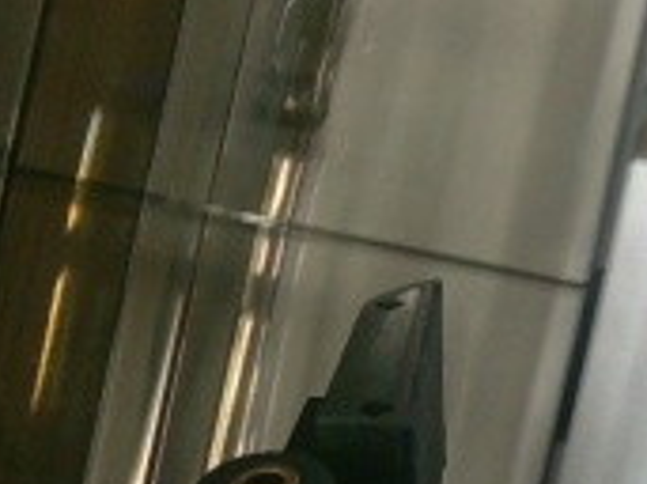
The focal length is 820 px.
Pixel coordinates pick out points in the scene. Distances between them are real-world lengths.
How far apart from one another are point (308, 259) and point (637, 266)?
2.55 inches

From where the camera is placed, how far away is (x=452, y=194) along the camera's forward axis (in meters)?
0.161

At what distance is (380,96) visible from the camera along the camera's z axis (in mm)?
168

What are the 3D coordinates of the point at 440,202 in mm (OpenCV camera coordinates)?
(23, -8, 161)

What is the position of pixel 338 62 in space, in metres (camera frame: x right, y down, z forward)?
(0.004, -0.036, 0.171)

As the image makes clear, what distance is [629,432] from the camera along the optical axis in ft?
0.469

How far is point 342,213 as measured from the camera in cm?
16.8

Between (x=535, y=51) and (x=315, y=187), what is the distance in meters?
0.051

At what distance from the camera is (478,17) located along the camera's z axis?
0.535 ft

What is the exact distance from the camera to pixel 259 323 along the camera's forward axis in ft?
0.559

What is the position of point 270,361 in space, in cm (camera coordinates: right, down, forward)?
(-1.0, 2.4, 17.0)

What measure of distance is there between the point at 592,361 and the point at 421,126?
0.057 m

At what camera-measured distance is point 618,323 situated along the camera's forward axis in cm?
14.5

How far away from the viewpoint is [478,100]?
16.1 centimetres

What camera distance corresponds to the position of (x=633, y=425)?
0.468ft
